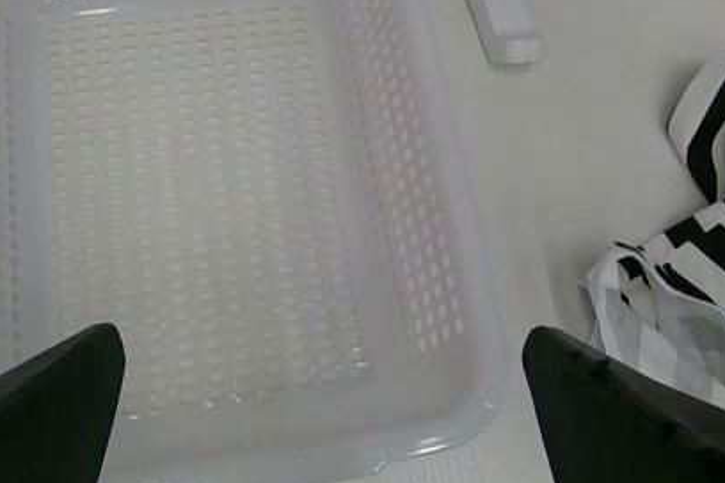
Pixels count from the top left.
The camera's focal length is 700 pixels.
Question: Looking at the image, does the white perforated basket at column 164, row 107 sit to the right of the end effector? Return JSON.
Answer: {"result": false}

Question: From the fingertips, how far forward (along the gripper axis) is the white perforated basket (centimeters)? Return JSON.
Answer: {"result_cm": 27.1}

